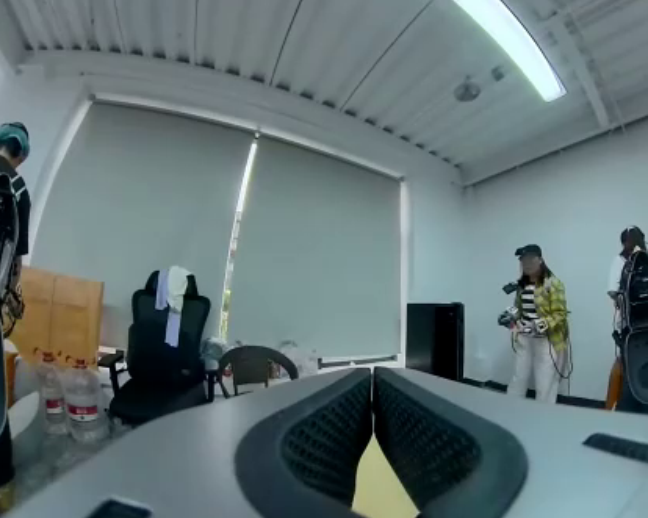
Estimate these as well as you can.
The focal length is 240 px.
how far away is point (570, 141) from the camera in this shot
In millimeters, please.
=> Roughly 1679 mm from the viewpoint.
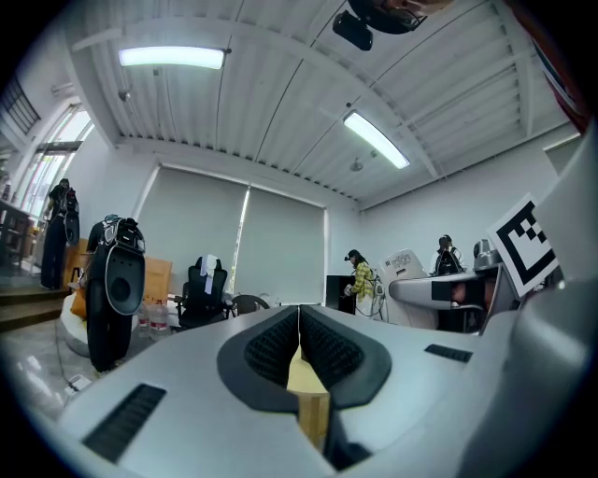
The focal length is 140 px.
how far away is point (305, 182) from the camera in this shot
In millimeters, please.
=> Roughly 3154 mm from the viewpoint.
